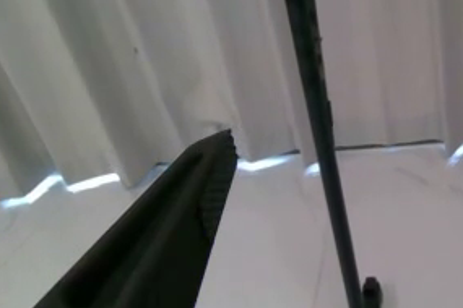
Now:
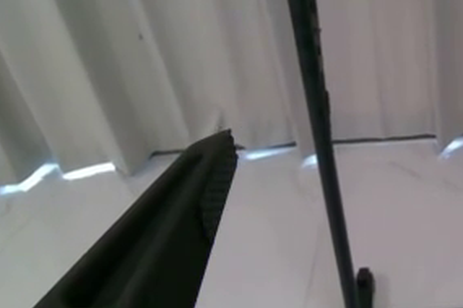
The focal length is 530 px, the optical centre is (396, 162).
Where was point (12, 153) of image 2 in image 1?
[14, 165]
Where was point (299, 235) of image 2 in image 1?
[304, 245]
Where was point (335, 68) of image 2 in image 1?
[338, 75]
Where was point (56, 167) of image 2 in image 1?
[59, 179]
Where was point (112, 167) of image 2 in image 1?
[116, 178]
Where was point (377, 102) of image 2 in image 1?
[381, 108]
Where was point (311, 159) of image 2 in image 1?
[314, 166]
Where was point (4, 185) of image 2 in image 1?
[7, 198]
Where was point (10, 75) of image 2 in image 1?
[12, 87]
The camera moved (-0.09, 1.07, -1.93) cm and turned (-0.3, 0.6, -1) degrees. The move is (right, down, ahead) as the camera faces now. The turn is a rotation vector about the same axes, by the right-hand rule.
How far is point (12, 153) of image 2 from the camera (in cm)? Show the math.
In image 1: (14, 165)
Lens distortion: too large to triangulate
Estimated depth ~ 149.7 cm
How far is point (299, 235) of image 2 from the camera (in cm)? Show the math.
In image 1: (304, 245)
Lens distortion: small
Corrected for the turn = (304, 245) rotated by (0.3, -0.6, 1) degrees = (297, 241)
Parallax in y = 241 - 235 = 6 px, too small to triangulate
Estimated depth ~ 125.2 cm
